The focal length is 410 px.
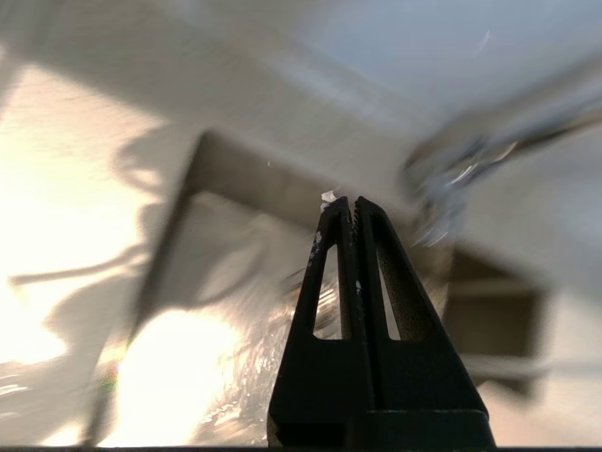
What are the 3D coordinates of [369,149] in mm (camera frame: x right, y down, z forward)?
(82, -91, 479)

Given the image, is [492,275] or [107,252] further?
[492,275]

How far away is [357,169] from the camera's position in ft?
1.57

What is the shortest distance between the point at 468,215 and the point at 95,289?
45.6cm

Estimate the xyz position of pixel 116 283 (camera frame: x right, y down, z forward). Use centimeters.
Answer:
(-15.9, 5.0, 35.4)

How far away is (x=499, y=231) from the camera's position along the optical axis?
569 mm

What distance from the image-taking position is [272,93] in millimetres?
440

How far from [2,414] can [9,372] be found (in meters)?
0.03

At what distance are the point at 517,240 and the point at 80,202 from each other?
0.56m

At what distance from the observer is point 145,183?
0.38 metres

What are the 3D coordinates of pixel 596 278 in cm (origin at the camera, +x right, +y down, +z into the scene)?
(47.7, 8.5, 62.6)

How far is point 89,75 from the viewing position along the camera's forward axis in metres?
0.37

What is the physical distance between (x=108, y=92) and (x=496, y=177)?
0.46 metres

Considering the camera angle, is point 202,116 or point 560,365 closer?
point 202,116

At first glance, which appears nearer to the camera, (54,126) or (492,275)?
(54,126)

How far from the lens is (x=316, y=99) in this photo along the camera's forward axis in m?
0.44

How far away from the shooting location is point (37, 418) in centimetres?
31.7

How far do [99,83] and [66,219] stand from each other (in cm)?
12.8

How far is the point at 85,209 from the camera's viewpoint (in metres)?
0.35

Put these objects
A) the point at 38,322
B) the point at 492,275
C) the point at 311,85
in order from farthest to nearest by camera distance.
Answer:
the point at 492,275 → the point at 311,85 → the point at 38,322

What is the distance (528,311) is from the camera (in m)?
0.58

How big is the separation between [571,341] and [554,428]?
5.21 inches

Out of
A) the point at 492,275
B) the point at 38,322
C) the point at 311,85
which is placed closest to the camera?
the point at 38,322
